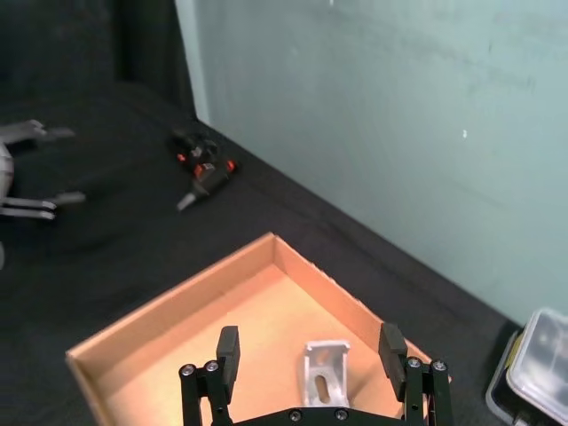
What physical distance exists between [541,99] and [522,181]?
0.121 metres

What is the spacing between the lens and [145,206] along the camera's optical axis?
0.439 metres

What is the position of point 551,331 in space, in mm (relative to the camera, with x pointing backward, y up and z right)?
(-281, -96, 218)

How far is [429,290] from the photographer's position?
14.40 inches

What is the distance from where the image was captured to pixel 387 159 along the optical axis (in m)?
0.692

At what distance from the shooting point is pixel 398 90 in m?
0.615

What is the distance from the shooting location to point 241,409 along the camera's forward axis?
10.50 inches

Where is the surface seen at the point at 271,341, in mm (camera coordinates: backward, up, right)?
(-311, -114, -11)

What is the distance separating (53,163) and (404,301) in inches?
19.63

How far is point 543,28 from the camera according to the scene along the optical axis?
0.438 metres

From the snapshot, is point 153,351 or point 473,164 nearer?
point 153,351

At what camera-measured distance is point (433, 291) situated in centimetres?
36.5

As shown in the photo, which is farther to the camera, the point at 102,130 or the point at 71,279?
the point at 102,130

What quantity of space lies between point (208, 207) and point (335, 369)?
0.831 ft

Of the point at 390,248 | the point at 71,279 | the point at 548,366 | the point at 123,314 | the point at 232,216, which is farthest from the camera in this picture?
the point at 232,216

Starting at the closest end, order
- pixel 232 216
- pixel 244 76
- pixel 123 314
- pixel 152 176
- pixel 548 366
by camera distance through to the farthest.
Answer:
pixel 548 366
pixel 123 314
pixel 232 216
pixel 152 176
pixel 244 76

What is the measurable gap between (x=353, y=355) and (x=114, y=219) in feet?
1.017

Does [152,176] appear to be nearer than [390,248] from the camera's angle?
No

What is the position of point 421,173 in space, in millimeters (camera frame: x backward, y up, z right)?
(-649, 75, 257)

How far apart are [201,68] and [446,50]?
72.4cm

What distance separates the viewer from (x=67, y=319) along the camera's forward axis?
314 mm

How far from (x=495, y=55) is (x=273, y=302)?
45.9 cm

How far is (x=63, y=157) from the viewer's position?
1.666ft
